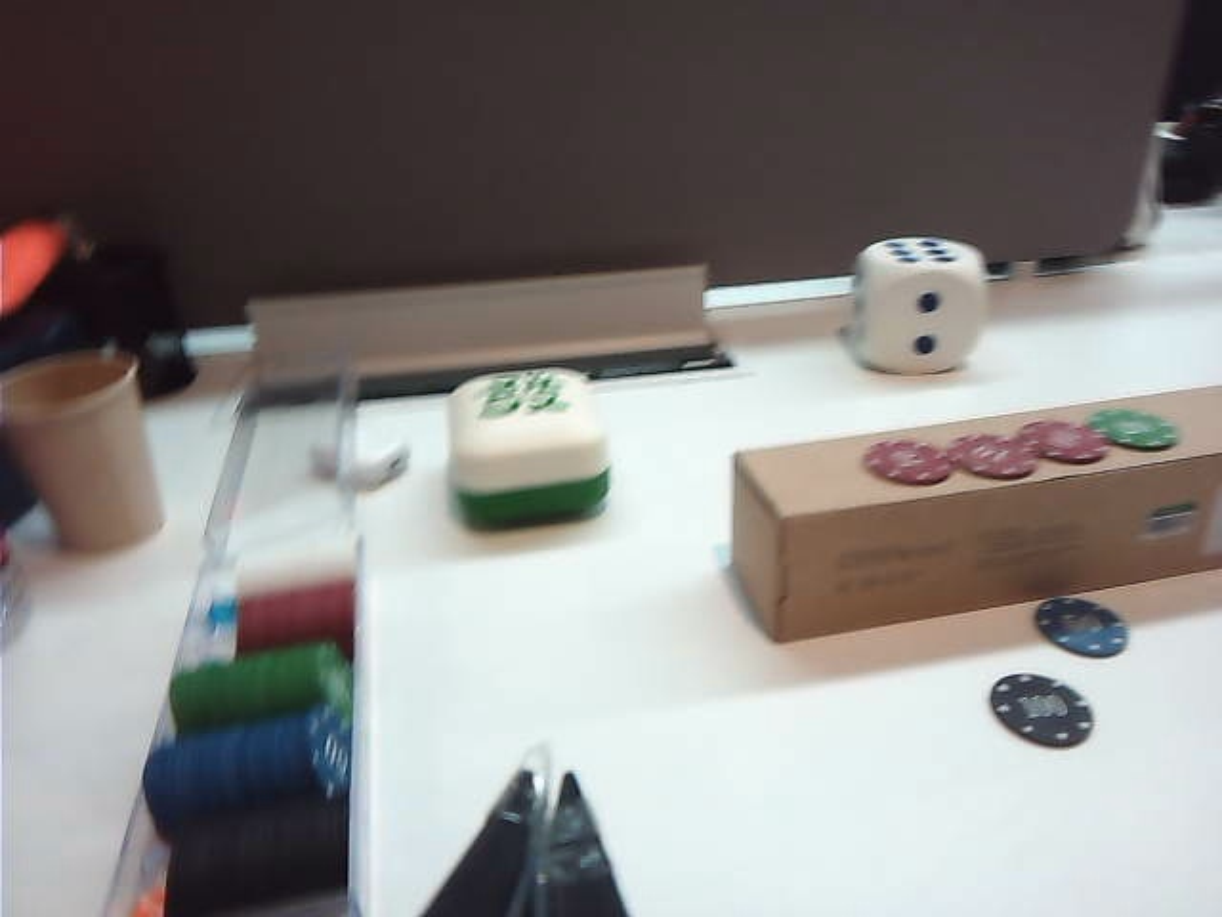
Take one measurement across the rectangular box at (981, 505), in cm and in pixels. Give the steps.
Physical size ≈ 8.9 cm
Edge pixels: (969, 420), (995, 604)
Size in pixels = √((995 − 969)² + (604 − 420)²) = 186 px
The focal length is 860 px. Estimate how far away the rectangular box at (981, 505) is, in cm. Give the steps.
Depth = focal length × physical size / size in pixels = 860 × 8.9 / 186 = 41.2 cm
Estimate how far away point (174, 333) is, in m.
0.669
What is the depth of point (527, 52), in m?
0.651
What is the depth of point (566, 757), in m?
0.339
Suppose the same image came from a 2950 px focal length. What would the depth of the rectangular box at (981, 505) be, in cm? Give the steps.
Depth = focal length × physical size / size in pixels = 2950 × 8.9 / 186 = 141.2 cm
